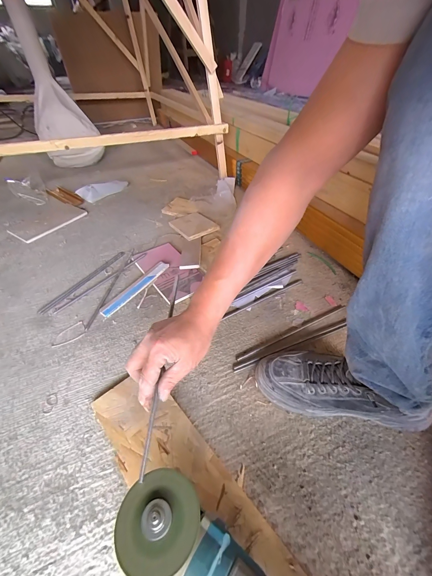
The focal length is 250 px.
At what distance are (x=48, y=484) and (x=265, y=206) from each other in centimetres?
47.6

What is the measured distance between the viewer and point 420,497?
1.088ft

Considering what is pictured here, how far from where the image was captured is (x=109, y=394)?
0.421 metres

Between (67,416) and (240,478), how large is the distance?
0.291 m

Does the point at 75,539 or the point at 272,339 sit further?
the point at 272,339

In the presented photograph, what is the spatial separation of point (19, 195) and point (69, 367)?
2.780 feet

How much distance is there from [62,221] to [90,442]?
2.485 feet

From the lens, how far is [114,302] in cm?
57.3

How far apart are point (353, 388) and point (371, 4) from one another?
39.8 cm

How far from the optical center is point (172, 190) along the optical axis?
1044mm

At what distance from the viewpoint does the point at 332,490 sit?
0.338m

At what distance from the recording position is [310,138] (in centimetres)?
26.0

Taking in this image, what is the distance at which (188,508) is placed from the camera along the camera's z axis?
0.840 ft

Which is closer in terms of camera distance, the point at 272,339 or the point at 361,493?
the point at 361,493

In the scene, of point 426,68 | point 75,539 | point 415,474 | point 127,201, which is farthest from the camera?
point 127,201

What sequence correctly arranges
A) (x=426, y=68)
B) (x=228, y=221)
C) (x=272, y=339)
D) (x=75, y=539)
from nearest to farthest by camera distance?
(x=426, y=68), (x=75, y=539), (x=272, y=339), (x=228, y=221)

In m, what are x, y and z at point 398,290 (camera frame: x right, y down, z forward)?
(0.161, 0.002, 0.221)

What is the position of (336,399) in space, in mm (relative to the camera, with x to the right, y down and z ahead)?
(179, 166, 371)

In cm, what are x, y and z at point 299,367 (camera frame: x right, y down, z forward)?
(13.9, 13.4, 41.7)

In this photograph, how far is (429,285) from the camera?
0.724 ft

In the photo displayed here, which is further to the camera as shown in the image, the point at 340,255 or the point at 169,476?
the point at 340,255

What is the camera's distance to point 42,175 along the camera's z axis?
1.315 metres

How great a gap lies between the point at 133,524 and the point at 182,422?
14.9 centimetres
